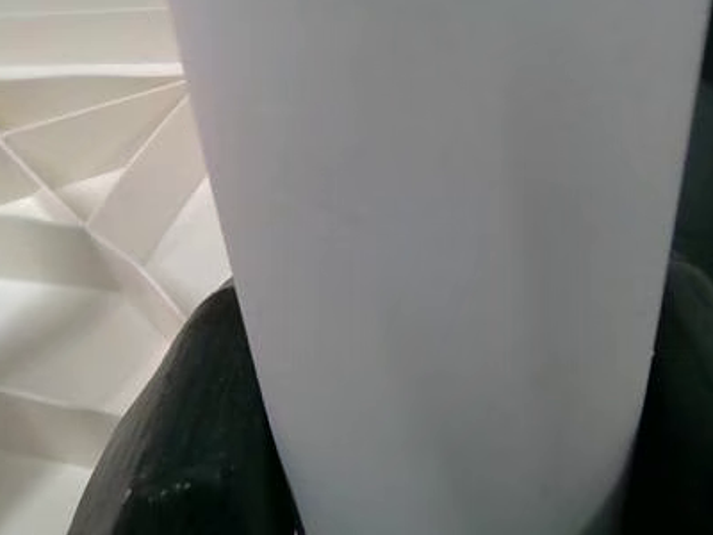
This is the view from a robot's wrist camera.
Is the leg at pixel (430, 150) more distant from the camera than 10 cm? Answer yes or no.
No

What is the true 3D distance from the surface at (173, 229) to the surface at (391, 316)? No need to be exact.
25 cm

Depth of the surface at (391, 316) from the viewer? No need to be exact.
5 cm

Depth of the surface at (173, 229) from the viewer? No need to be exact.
29 cm

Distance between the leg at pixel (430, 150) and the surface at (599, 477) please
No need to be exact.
3 cm

